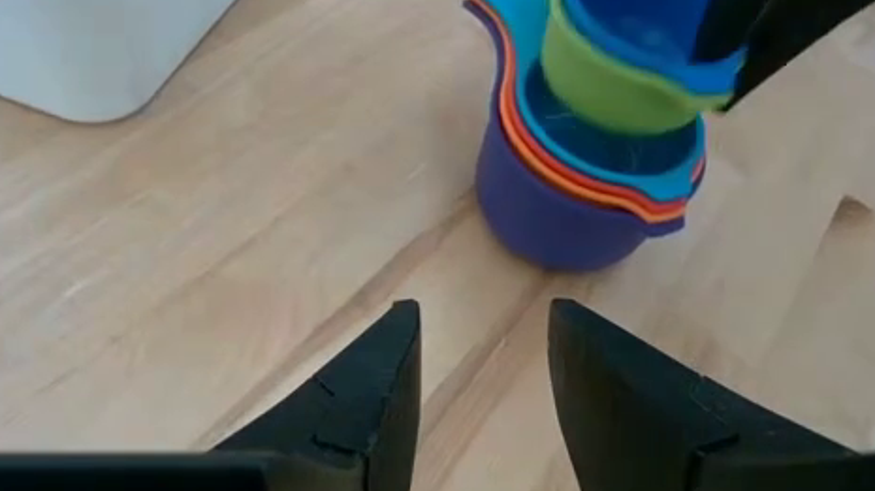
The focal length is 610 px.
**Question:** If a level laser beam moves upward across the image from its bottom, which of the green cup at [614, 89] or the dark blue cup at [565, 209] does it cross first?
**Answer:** The dark blue cup.

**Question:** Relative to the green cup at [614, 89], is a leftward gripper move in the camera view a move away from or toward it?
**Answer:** Away from.

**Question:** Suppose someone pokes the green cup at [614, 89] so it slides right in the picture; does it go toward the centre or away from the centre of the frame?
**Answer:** Away from the centre.

